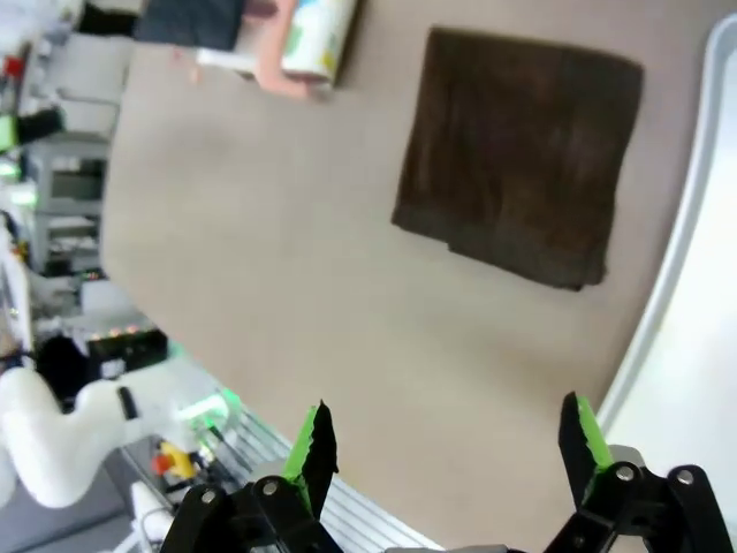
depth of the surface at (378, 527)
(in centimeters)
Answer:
Looks like 53.2 centimeters.
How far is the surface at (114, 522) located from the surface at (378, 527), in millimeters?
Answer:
It comes to 3026 millimeters.
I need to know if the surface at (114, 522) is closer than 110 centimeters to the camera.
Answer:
no
